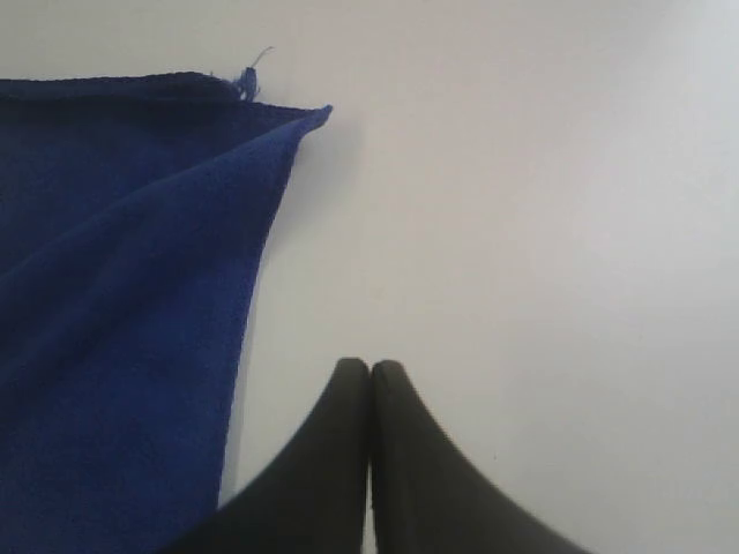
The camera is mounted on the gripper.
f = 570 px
### Depth of point (252, 173) from the viewer?
22.8 centimeters

### I'm trying to figure out if point (65, 533) or point (58, 259) is closer to the camera. Which?
point (65, 533)

### Along the optical axis, what's the offset from point (397, 413) to point (607, 397)?
11.3 centimeters

### Is point (543, 388) located more distant from the camera compared to point (83, 46)?
no

### Say how far point (607, 397) is from point (252, 173).
15.8 centimeters

